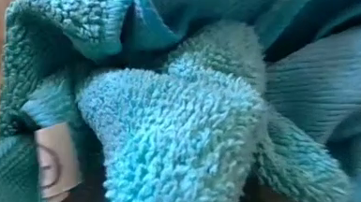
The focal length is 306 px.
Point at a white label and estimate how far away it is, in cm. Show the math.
Pixel: (54, 168)
Edges: (39, 169), (79, 161)
Span in the image = √((79 - 39)² + (169 - 161)²) = 41 px
Physical span ≈ 1.2 cm
Depth = focal length · physical span / span in the image = 306 · 1.2 / 41 = 9.0 cm
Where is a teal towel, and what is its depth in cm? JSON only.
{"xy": [177, 154], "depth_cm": 6.4}
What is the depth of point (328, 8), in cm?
9.7
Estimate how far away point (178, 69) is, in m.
0.08
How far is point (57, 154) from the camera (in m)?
0.09
